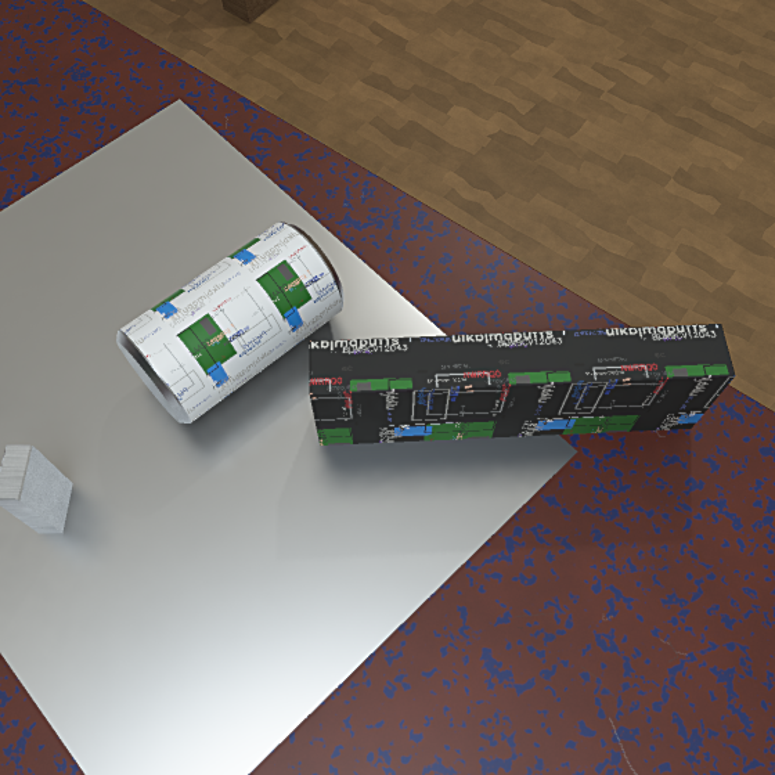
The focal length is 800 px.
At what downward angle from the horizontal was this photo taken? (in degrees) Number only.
64

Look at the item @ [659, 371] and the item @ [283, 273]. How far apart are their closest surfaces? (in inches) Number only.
1

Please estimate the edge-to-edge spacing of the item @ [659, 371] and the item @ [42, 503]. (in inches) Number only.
6

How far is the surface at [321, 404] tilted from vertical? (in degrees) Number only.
0

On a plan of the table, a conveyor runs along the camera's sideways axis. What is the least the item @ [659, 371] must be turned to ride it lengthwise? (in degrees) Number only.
3

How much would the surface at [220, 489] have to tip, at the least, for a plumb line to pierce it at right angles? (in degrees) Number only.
0

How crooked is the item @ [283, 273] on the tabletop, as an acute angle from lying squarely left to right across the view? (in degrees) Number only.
42

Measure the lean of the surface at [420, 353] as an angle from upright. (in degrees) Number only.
90

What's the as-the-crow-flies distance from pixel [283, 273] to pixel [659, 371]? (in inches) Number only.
8

